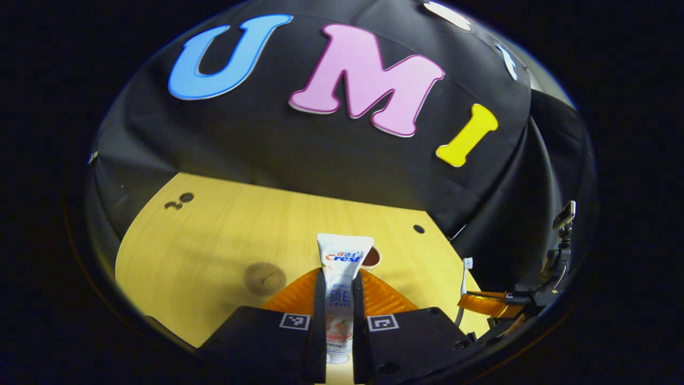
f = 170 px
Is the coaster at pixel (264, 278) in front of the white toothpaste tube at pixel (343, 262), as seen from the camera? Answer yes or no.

No

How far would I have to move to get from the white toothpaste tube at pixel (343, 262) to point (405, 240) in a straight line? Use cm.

48.5cm

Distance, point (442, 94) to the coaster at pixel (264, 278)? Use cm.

70.4cm

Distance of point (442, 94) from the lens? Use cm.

35.1cm

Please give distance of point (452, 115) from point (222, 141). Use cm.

70.1cm

